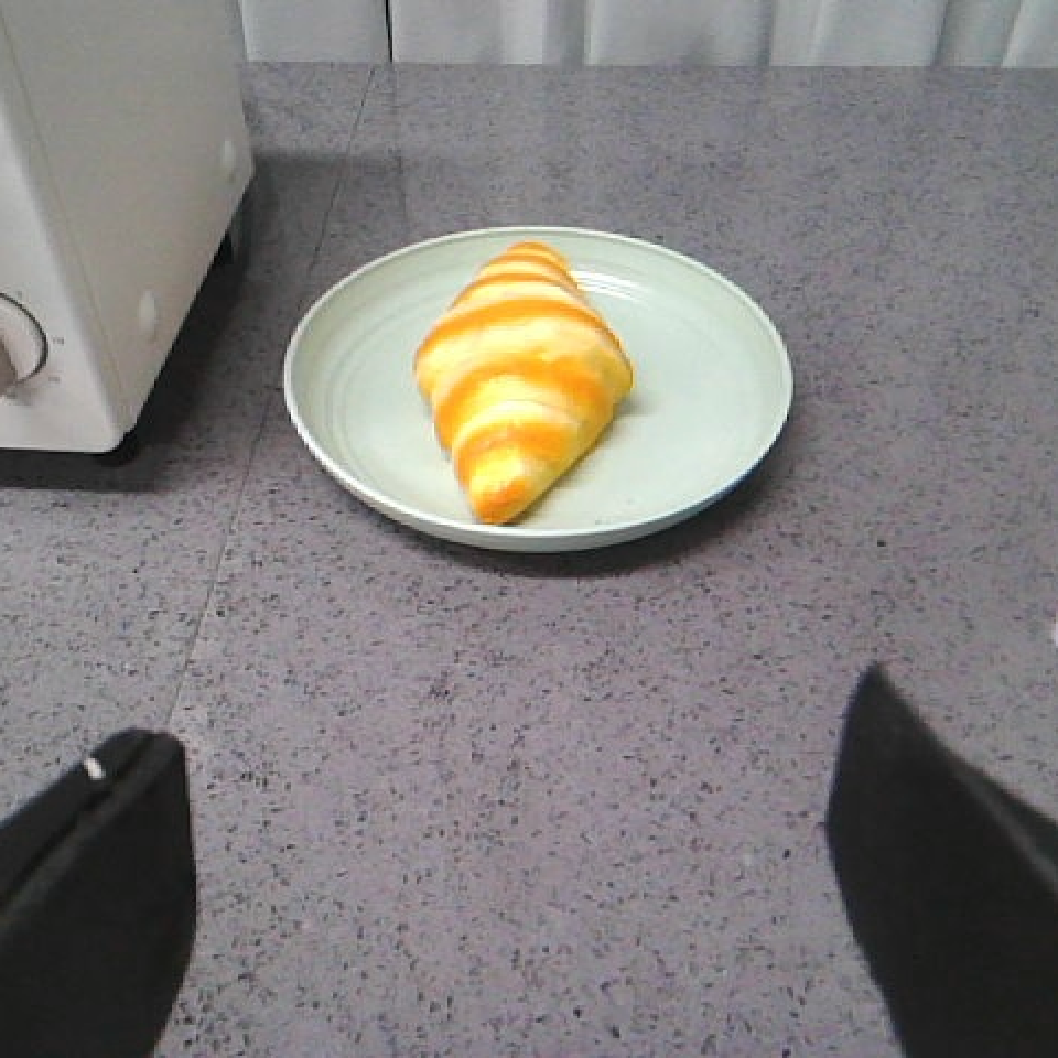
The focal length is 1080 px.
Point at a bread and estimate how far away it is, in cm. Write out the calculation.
Location: (521, 364)
Opposite edges: (437, 433), (604, 322)
Apparent span = √((604 - 437)² + (433 - 322)²) = 201 px
True span ≈ 7.5 cm
Depth = focal length × true span / apparent span = 1080 × 7.5 / 201 = 40.3 cm
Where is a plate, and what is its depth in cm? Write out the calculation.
Location: (702, 417)
Opposite edges: (285, 389), (792, 389)
Apparent span = 792 - 285 = 507 px
True span ≈ 19.3 cm
Depth = focal length × true span / apparent span = 1080 × 19.3 / 507 = 41.1 cm
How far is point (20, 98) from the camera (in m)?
0.31
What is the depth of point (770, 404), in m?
0.41
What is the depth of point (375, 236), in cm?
55.0
